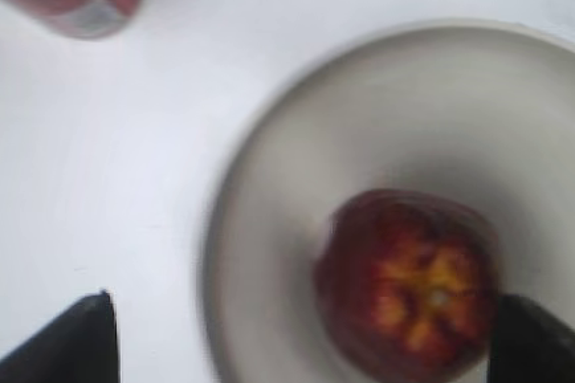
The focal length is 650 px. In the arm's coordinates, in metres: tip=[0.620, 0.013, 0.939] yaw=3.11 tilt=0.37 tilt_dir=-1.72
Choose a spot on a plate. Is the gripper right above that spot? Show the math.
Plate: at (500, 118)
Going straight down, the gripper lands at: (279, 251)
Offset right in the picture: about 0.091 m
Offset up in the picture: about 0.057 m
Picture right, in the arm's axes = (cos(yaw), sin(yaw)) = (cos(3.11), sin(3.11)) = (-1.000, 0.032)
Picture up, in the arm's axes = (-sin(yaw), cos(yaw)) = (-0.032, -1.000)
Move = offset right * picture right + offset up * picture up = 0.091 * (-1.000, 0.032) + 0.057 * (-0.032, -1.000) = (-0.093, -0.054) m
Goal = tip + move = (0.620, 0.013) + (-0.093, -0.054) = (0.527, -0.041) m
Length of the move = sqrt((-0.093)^2 + (-0.054)^2) = 0.108 m
Lined up (within 0.02 m)? 0.108 >= 0.02, so no
